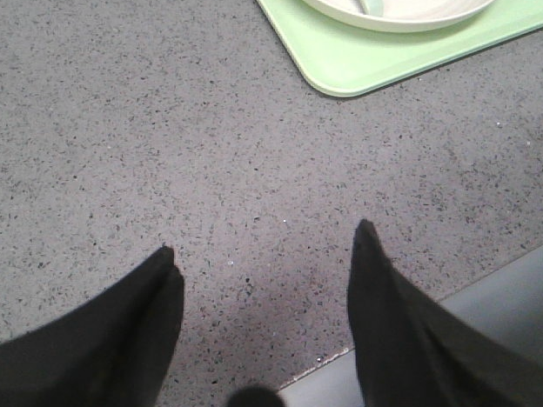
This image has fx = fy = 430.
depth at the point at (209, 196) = 30 cm
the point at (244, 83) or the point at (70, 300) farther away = the point at (244, 83)
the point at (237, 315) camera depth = 27 cm
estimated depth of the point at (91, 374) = 7 cm
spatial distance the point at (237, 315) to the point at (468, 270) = 15 cm
